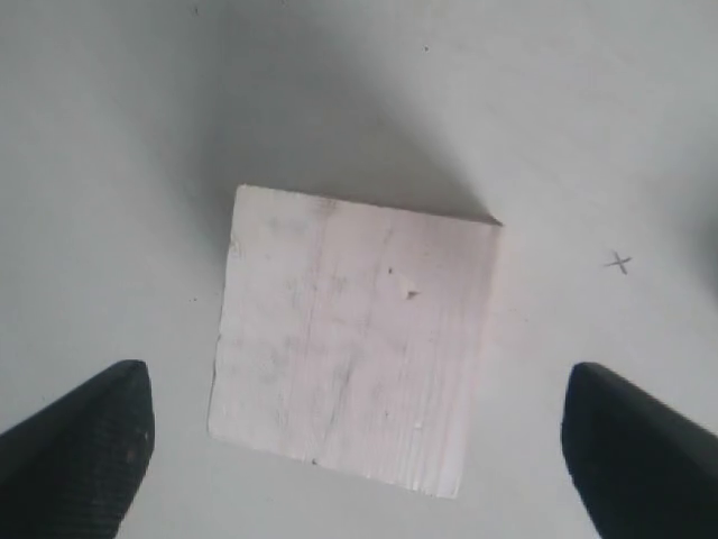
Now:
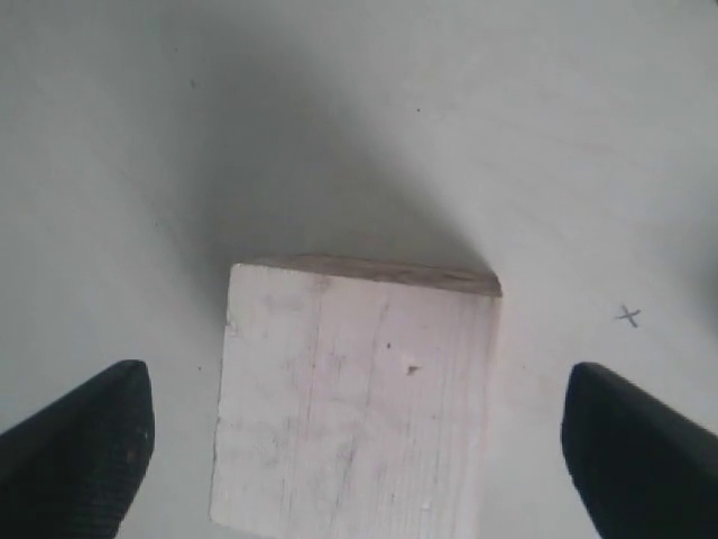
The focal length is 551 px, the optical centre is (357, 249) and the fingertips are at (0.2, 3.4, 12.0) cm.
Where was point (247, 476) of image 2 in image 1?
[245, 392]
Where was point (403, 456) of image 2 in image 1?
[398, 376]
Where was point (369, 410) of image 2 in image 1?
[368, 332]
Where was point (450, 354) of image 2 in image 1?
[449, 280]
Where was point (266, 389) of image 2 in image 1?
[268, 308]
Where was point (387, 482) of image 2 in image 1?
[382, 400]
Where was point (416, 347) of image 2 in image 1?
[417, 273]
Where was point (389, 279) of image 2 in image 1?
[393, 206]
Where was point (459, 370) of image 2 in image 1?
[457, 295]
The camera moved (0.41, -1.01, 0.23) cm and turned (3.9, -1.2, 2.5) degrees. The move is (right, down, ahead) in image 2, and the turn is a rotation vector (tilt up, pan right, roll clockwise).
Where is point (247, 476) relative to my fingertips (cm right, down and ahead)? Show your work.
Match in image 1: (245, 392)
Lens distortion: small
Corrected for the turn = (245, 392) rotated by (-3.9, 1.2, -2.5) degrees = (262, 437)
Shift in y = 437 - 476 = -39 px
Pixels from centre = 437 - 249 = 188 px
Depth = (focal length * move down - pixels from centre * move ahead) / shift = (551 * (-1.01) - 188 * 0.23) / (-39) = (-556.51 - 43.24) / (-39) = -599.75 / (-39) = 15.4 cm
Right of the camera = (x - centre x) * depth / focal length = (247 - 357) * 15.4 / 551 = -3.1 cm
Down from the camera = (y - centre y) * depth / focal length = (476 - 249) * 15.4 / 551 = 6.3 cm
From the fingertips = (right, down, depth) - fingertips = (-3.1, 6.3, 15.4) - (0.2, 3.4, 12.0) = (-3.3, 2.9, 3.4) cm
Between the fingers? no
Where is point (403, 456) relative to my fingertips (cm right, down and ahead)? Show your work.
Match in image 1: (398, 376)
Lens distortion: small
Corrected for the turn = (398, 376) rotated by (-3.9, 1.2, -2.5) degrees = (417, 414)
Shift in y = 414 - 456 = -42 px
Pixels from centre = 414 - 249 = 165 px
Depth = (focal length * move down - pixels from centre * move ahead) / shift = (551 * (-1.01) - 165 * 0.23) / (-42) = (-556.51 - 37.95) / (-42) = -594.46 / (-42) = 14.2 cm
Right of the camera = (x - centre x) * depth / focal length = (403 - 357) * 14.2 / 551 = 1.2 cm
Down from the camera = (y - centre y) * depth / focal length = (456 - 249) * 14.2 / 551 = 5.3 cm
From the fingertips = (right, down, depth) - fingertips = (1.2, 5.3, 14.2) - (0.2, 3.4, 12.0) = (1.0, 1.9, 2.2) cm
Between the fingers? no
